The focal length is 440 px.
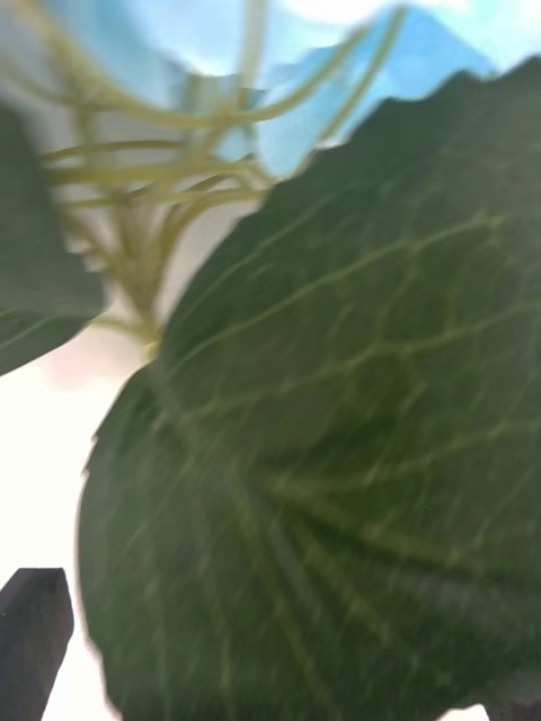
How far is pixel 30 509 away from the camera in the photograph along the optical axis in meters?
0.136

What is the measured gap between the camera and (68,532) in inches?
5.56

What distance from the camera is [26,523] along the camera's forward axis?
13.8 centimetres

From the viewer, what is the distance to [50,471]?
0.132 meters

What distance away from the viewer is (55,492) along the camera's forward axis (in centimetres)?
13.5

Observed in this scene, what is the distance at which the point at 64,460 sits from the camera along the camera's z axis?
0.131 meters

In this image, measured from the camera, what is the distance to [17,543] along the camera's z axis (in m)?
0.140

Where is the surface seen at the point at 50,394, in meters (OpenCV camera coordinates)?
(-0.061, 0.009, 0.123)

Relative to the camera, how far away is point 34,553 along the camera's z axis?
0.468ft

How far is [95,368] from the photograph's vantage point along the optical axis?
0.122m
